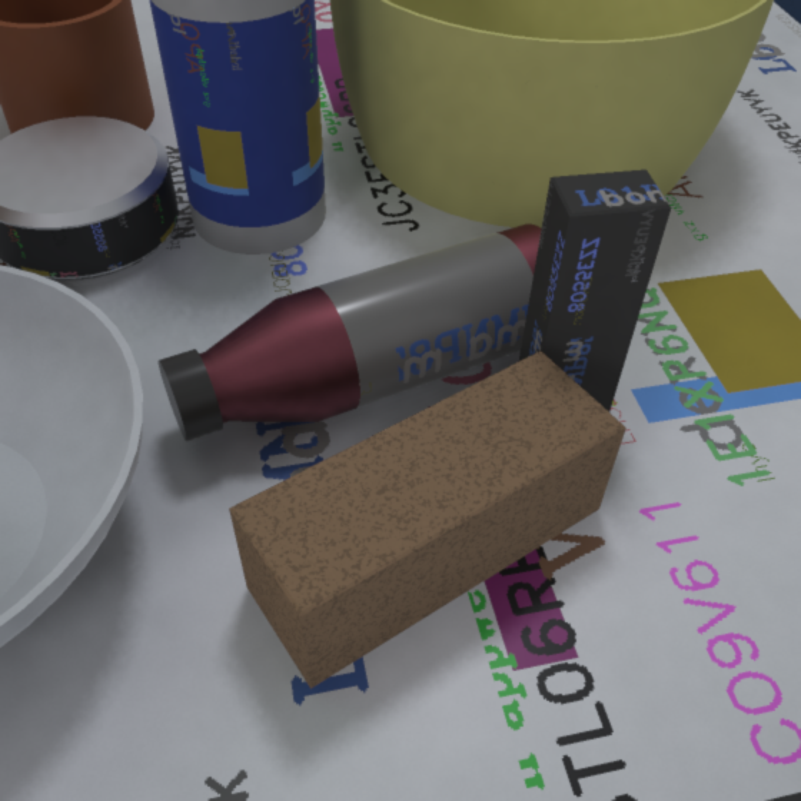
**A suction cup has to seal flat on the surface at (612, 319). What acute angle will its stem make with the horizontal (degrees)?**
0°.

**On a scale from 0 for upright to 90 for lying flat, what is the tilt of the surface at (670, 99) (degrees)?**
4°.

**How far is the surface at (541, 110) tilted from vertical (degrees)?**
5°.

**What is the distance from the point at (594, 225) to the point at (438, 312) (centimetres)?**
6.9 cm.

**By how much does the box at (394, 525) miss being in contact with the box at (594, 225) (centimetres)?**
0.4 cm.

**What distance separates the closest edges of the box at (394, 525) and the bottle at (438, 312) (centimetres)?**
2.7 cm.

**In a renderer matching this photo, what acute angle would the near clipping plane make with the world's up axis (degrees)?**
48°.

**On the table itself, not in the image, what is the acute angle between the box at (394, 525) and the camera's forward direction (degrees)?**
55°.

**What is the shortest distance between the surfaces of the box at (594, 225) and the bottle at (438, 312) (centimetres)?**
0.5 cm.

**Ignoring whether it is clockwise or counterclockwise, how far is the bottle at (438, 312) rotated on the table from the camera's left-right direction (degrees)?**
26°.

